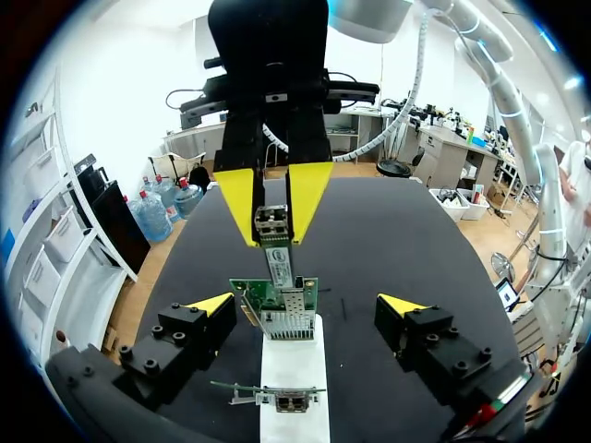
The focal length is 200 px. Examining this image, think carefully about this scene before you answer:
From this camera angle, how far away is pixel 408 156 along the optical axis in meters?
1.947

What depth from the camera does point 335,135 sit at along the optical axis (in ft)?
7.613

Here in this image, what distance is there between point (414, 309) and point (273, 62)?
0.165m

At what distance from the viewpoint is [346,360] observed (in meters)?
0.202

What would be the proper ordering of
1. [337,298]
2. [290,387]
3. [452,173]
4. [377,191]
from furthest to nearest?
[452,173], [377,191], [337,298], [290,387]

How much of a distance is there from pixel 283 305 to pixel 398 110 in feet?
8.195

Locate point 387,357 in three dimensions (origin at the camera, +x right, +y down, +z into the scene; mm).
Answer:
(110, 176, 198)

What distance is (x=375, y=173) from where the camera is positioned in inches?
92.10

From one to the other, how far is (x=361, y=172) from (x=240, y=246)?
230.3cm

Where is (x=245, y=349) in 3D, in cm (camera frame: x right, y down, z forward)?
(-8.0, 16.6, 21.3)

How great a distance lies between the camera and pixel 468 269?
288 mm

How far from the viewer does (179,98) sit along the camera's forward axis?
6.549ft

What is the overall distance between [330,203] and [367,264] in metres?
0.195

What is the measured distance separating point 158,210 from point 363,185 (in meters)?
1.653

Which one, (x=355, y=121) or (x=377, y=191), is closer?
(x=377, y=191)

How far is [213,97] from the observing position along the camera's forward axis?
0.107 meters

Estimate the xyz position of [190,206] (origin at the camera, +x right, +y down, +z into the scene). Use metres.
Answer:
(-0.902, -0.154, 1.343)

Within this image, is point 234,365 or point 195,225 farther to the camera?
point 195,225

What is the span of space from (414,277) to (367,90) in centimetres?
29.9

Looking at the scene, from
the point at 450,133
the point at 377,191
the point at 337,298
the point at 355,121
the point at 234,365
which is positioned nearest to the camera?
the point at 234,365

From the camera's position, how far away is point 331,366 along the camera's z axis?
19.7 cm

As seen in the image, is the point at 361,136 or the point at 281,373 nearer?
the point at 281,373

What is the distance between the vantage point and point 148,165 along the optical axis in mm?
1725
